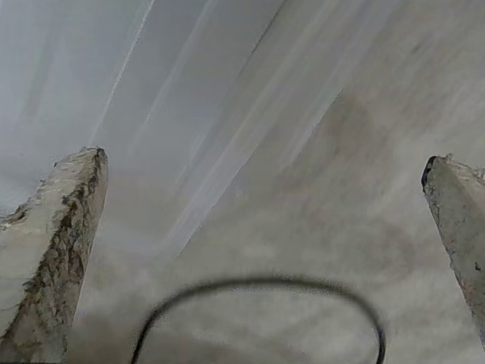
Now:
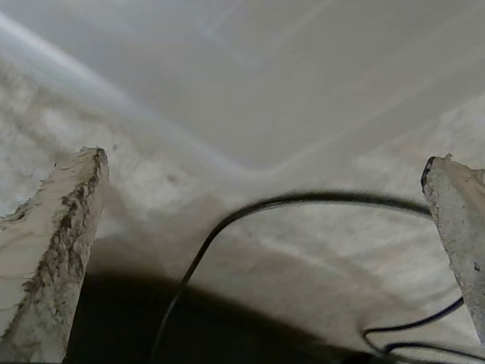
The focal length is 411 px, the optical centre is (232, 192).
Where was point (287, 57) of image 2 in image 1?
[160, 176]
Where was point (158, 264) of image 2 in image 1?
out of view
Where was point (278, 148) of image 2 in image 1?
[177, 247]
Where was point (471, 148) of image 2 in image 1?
[327, 229]
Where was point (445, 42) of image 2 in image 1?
[271, 155]
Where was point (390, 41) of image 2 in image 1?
[232, 157]
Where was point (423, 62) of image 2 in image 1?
[262, 169]
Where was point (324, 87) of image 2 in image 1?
[196, 194]
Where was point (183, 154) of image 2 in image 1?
[101, 260]
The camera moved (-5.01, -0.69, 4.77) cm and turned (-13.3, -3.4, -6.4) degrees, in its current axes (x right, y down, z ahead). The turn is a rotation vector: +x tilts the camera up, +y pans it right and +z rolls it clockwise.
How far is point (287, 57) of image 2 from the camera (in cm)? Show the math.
In image 1: (160, 176)
Lens distortion: small
Corrected for the turn = (160, 176) rotated by (13.3, 3.4, 6.4) degrees = (190, 72)
Parallax in x = 190 - 287 = -97 px
Pixels from centre = 190 - 232 = -42 px
Depth = (focal length * move right - pixels from centre * move ahead) / parallax = (411 * (-5.01) - (-42) * 4.77) / (-97) = (-2059.11 - (-200.34)) / (-97) = -1858.77 / (-97) = 19.2 cm
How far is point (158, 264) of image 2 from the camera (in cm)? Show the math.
In image 1: out of view, so can't triangulate
Estimated depth ~ 43.0 cm
